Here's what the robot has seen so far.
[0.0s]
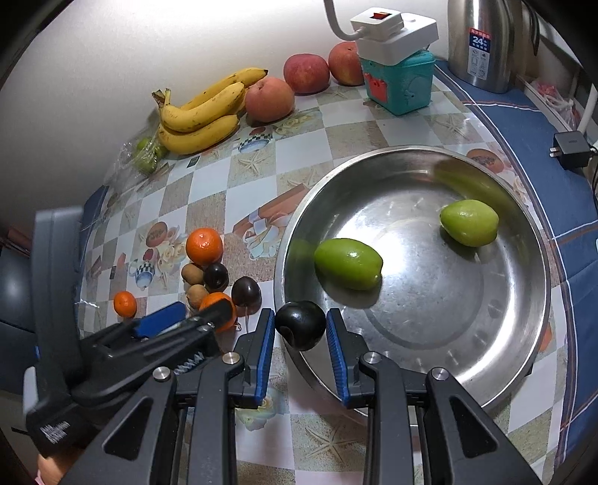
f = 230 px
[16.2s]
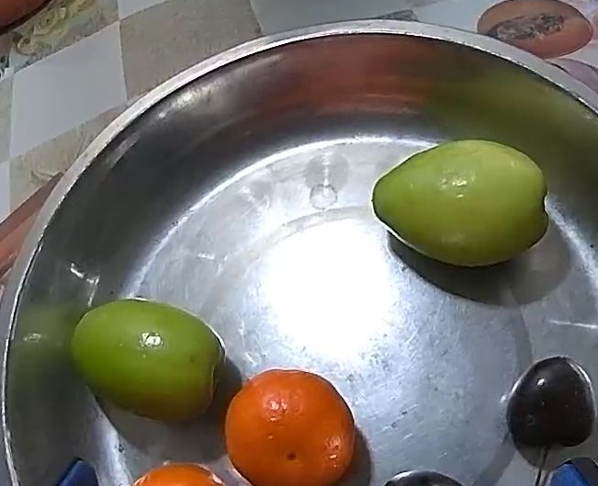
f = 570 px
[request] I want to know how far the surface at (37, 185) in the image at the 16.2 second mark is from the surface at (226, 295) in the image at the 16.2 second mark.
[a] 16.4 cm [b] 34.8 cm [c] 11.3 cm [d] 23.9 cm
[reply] c
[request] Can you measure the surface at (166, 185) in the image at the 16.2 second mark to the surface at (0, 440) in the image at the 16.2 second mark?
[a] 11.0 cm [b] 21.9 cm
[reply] a
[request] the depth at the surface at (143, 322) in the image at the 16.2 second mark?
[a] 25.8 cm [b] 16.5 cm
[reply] b
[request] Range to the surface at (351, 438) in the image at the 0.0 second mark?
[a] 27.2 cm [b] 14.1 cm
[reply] b
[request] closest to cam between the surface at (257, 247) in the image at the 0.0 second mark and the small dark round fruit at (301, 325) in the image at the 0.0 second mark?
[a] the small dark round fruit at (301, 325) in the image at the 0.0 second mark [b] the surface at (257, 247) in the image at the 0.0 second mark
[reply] a
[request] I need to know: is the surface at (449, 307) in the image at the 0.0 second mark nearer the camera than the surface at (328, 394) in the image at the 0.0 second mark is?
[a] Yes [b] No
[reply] b
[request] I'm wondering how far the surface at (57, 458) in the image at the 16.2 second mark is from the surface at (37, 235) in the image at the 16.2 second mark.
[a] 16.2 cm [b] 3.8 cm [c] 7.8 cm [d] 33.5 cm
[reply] c
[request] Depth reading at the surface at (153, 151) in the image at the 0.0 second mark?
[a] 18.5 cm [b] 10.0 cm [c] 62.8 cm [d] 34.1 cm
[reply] d
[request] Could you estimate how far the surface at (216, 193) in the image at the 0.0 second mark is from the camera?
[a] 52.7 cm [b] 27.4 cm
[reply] b
